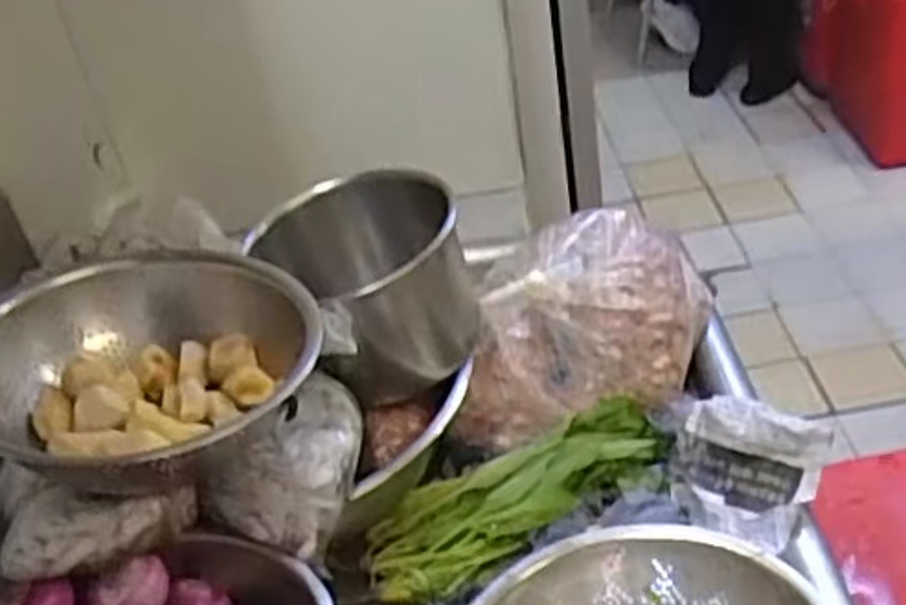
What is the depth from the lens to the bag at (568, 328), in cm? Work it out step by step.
Opposite edges: (480, 318), (708, 318)
Real size across the line of sight ≈ 20.3 cm
Apparent size = 708 - 480 = 228 px
Focal length ≈ 1080 px
Depth = focal length · real size / apparent size = 1080 · 20.3 / 228 = 96.2 cm
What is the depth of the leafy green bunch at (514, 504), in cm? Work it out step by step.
Opposite edges: (369, 592), (641, 408)
Real size across the line of sight ≈ 26.7 cm
Apparent size = √((641 - 369)² + (592 - 408)²) = 328 px
Depth = focal length · real size / apparent size = 1080 · 26.7 / 328 = 87.9 cm
